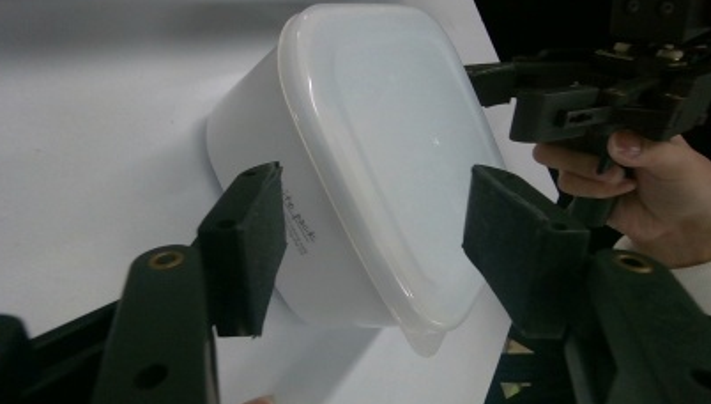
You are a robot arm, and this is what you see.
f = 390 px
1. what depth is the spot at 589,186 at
240 mm.
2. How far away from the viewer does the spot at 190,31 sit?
157 mm.
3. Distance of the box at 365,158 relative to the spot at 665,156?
188 mm.
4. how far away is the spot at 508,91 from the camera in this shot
229 mm.
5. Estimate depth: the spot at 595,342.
71 mm.
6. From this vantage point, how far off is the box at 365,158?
112 mm.
